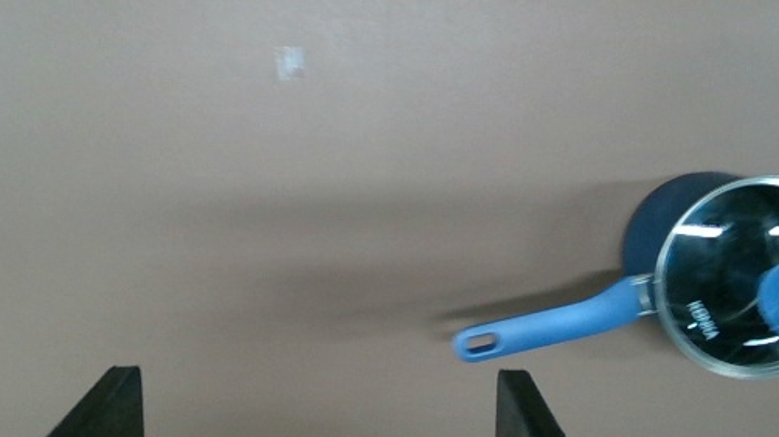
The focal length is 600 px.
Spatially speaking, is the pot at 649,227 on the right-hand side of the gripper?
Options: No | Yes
Yes

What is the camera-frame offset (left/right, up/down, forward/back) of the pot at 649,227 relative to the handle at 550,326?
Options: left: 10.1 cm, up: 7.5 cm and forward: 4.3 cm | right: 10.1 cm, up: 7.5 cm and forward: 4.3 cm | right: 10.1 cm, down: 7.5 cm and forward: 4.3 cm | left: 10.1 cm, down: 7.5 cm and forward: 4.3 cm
right: 10.1 cm, up: 7.5 cm and forward: 4.3 cm

